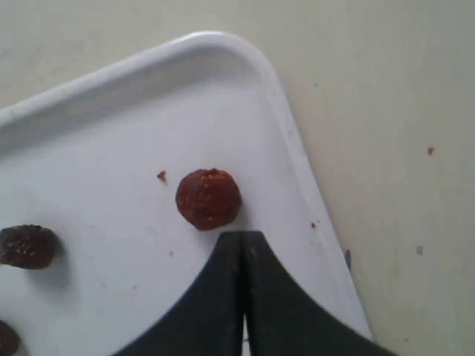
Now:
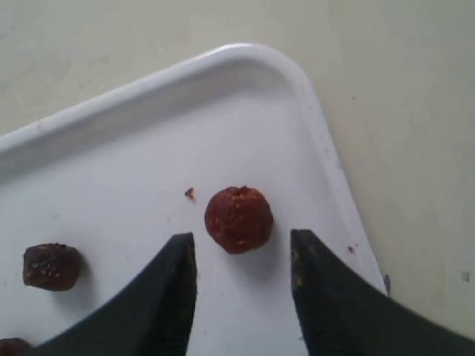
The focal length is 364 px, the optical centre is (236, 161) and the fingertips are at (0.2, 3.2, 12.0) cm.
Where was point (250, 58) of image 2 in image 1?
[216, 46]
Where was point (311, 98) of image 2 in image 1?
[275, 85]
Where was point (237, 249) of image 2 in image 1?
[207, 226]
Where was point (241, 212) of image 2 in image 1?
[209, 192]
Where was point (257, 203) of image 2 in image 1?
[225, 184]
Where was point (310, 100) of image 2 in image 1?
[275, 87]
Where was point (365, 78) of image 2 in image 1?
[327, 66]
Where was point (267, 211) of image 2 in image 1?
[235, 191]
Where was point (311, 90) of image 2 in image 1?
[275, 77]
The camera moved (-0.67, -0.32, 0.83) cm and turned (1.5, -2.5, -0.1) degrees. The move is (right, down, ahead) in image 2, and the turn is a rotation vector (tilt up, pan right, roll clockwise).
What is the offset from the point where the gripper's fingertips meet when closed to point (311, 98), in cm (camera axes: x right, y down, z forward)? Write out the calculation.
In image 1: (275, 85)
Lens distortion: small
Corrected for the turn = (275, 85) rotated by (-1.5, 2.5, 0.1) degrees = (291, 95)
Parallax in x = 291 - 311 = -20 px
Pixels from centre = 291 - 236 = 55 px
Depth = (focal length * move right - pixels from centre * move ahead) / parallax = (364 * (-0.67) - 55 * 0.83) / (-20) = (-243.88 - 45.65) / (-20) = -289.53 / (-20) = 14.5 cm
Right of the camera = (x - centre x) * depth / focal length = (311 - 236) * 14.5 / 364 = 3.0 cm
Down from the camera = (y - centre y) * depth / focal length = (98 - 161) * 14.5 / 364 = -2.5 cm
Offset = (right, down, depth) - fingertips = (3.0, -2.5, 14.5) - (0.2, 3.2, 12.0) = (2.8, -5.7, 2.5) cm
Between the fingers? no
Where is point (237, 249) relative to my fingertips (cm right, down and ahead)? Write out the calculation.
In image 1: (207, 226)
Lens distortion: small, but the shift is too small to rely on once the turn is undone
Estimated depth ≈ 14.3 cm
Right of the camera = (x - centre x) * depth / focal length = (237 - 236) * 14.3 / 364 = 0.0 cm
Down from the camera = (y - centre y) * depth / focal length = (249 - 161) * 14.3 / 364 = 3.5 cm
Offset = (right, down, depth) - fingertips = (0.0, 3.5, 14.3) - (0.2, 3.2, 12.0) = (-0.2, 0.3, 2.3) cm
Between the fingers? no
